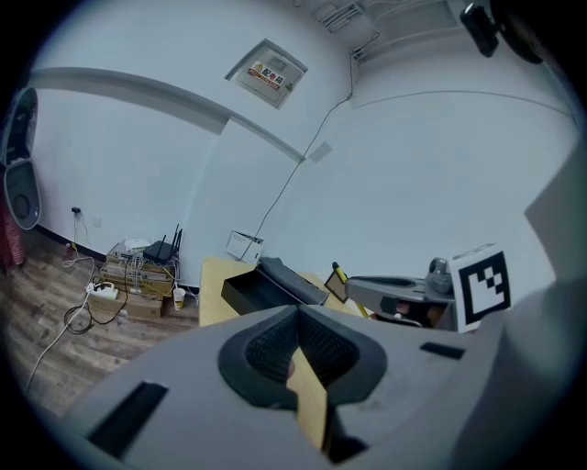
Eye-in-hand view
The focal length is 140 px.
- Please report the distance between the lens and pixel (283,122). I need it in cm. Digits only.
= 88.0
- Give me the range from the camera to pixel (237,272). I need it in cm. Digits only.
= 48.1
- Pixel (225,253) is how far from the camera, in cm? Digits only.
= 108.8
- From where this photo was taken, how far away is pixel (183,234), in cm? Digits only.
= 87.4
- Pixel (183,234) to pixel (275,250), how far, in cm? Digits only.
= 74.5
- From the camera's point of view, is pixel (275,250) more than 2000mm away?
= no
